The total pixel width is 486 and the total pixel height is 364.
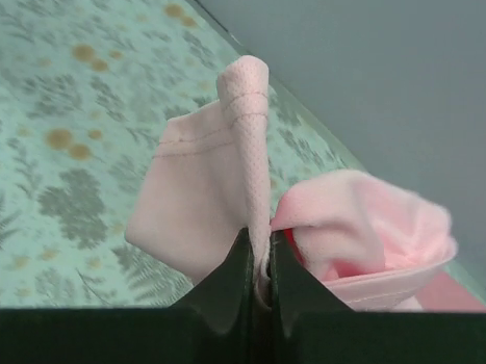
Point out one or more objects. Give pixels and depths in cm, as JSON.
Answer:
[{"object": "pink t-shirt", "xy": [216, 169], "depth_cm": 16.1}]

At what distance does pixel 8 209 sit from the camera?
1.957 ft

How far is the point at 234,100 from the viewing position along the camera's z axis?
0.129 metres

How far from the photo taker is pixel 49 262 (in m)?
0.573

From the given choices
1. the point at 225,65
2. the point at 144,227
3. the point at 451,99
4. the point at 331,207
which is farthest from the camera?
the point at 225,65

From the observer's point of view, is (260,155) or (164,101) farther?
(164,101)

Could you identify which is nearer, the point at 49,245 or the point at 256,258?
the point at 256,258

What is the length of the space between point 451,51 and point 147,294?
51.7cm

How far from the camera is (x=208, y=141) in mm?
164

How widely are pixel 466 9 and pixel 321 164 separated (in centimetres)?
33.4

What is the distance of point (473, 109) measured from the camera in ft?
1.724

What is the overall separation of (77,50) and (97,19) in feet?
0.279

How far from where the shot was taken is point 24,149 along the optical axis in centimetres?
64.1

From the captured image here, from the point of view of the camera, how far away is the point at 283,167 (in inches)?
27.80

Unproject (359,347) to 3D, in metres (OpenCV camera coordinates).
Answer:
(0.009, 0.013, 0.032)

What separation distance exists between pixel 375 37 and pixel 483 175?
0.254m

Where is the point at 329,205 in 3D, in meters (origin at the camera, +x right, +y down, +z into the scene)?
(0.030, 0.008, 0.142)

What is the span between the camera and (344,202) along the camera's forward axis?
0.145 m
